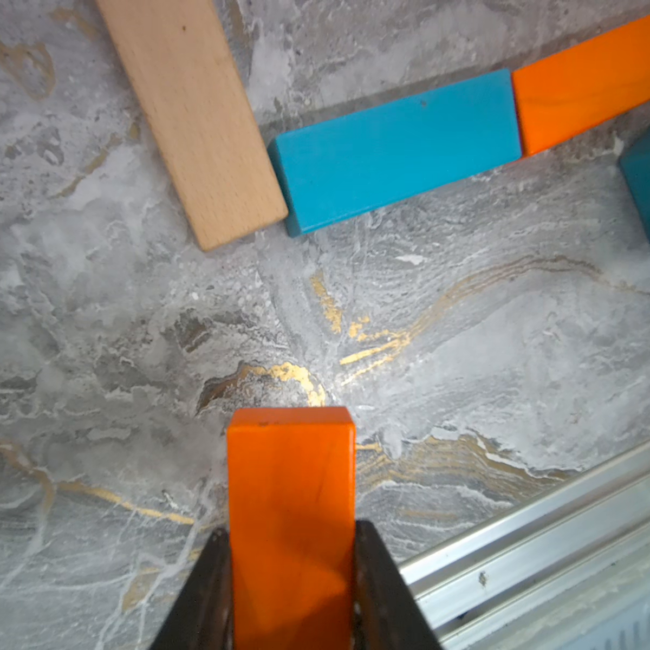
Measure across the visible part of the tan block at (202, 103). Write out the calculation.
Actual span ≈ 3.0 cm
Opposite edges: (149, 126), (243, 87)
Span in pixels = sqrt((243 - 149)^2 + (126 - 87)^2) = 102 px
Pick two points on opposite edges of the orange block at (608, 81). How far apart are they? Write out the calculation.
Actual span ≈ 3.0 cm
Opposite edges: (591, 39), (622, 113)
Span in pixels = sqrt((622 - 591)^2 + (113 - 39)^2) = 80 px
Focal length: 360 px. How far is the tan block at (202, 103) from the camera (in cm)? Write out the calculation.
Depth = focal length * actual span / span in pixels = 360 * 3.0 / 102 = 10.6 cm
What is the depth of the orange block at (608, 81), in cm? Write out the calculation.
Depth = focal length * actual span / span in pixels = 360 * 3.0 / 80 = 13.5 cm
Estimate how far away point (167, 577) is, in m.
0.144
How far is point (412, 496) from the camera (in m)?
0.169
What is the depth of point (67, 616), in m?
0.136
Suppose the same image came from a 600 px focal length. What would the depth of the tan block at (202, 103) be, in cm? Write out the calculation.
Depth = focal length * actual span / span in pixels = 600 * 3.0 / 102 = 17.6 cm
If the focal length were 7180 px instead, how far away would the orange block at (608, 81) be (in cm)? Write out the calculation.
Depth = focal length * actual span / span in pixels = 7180 * 3.0 / 80 = 269.2 cm
